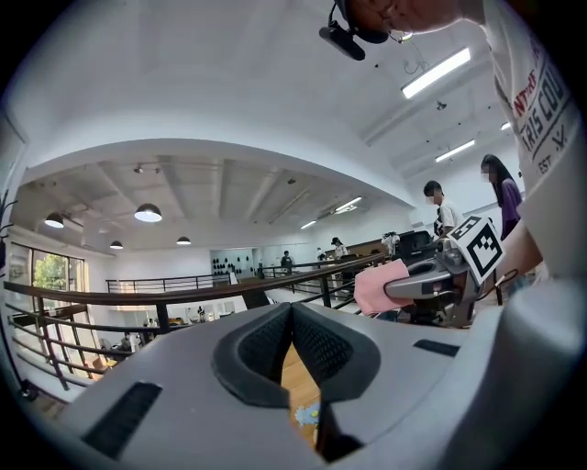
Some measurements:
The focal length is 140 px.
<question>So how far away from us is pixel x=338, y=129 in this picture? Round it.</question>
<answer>Roughly 2.2 m from the viewpoint.</answer>
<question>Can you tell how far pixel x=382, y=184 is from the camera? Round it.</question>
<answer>The camera is 2.4 m from pixel x=382, y=184.</answer>
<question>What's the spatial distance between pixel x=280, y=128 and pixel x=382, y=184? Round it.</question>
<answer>Somewhere around 2.2 m.</answer>
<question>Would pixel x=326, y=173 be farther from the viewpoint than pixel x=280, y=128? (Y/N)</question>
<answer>Y</answer>
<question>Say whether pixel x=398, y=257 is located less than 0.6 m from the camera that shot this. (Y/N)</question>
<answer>N</answer>
